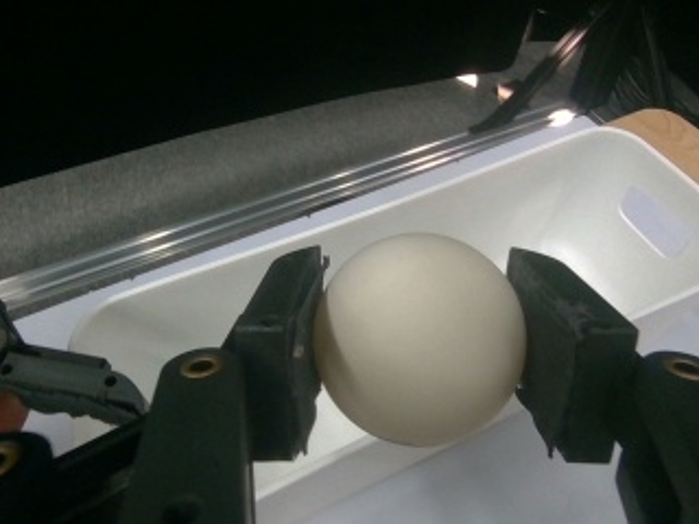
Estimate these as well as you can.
What's the range from the camera to the smooth cream ball near (418,337)?
[1] 138 mm [2] 75 mm
2
What's the range from the camera to the spot at (448,380)?
[1] 41 mm [2] 22 mm [3] 75 mm [4] 12 mm
3
What's the range from the camera to the spot at (18,208)?
[1] 713 mm [2] 228 mm [3] 403 mm [4] 1260 mm
4
What's the range from the camera to the spot at (354,75)?
[1] 337 mm [2] 183 mm [3] 1147 mm [4] 622 mm
3
What's the range from the camera to the spot at (182,66)?
[1] 1007 mm [2] 590 mm [3] 345 mm
1
What's the range from the camera to the spot at (127,269)?
[1] 1125 mm [2] 766 mm
1
